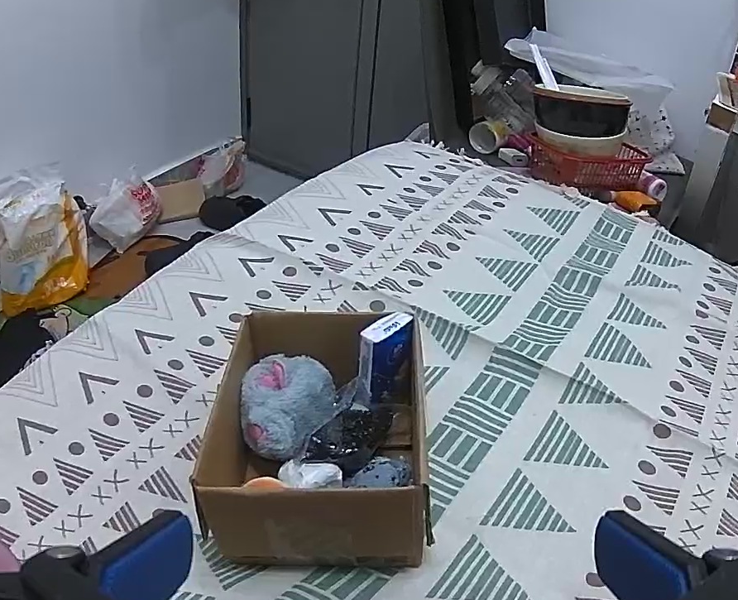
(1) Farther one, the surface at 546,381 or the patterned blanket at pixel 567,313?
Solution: The patterned blanket at pixel 567,313
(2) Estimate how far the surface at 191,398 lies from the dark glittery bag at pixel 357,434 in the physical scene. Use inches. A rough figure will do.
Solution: Around 7 inches
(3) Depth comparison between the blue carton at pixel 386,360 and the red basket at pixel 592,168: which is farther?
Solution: The red basket
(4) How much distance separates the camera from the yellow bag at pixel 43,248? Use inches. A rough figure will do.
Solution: Around 50 inches
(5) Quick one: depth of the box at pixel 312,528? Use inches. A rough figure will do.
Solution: Around 15 inches
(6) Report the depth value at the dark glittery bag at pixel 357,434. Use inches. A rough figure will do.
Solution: Around 18 inches
